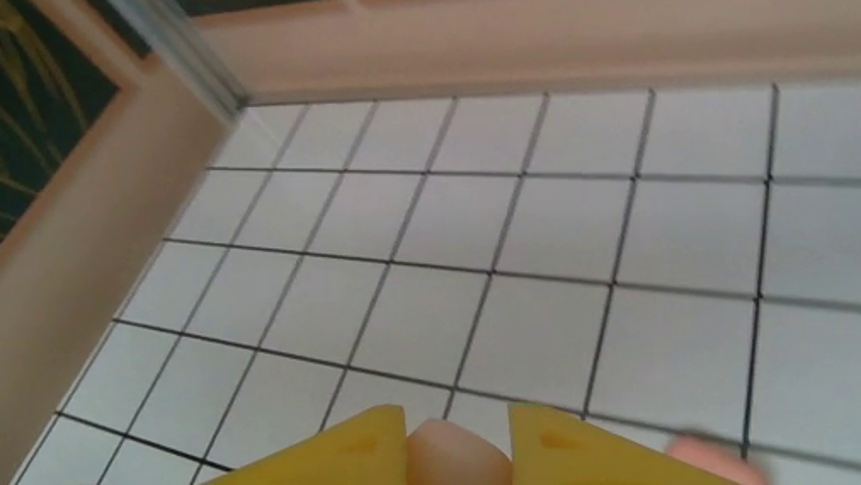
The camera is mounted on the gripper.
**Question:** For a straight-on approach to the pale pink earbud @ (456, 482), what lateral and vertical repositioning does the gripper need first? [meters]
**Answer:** left: 0.000, down: 0.005

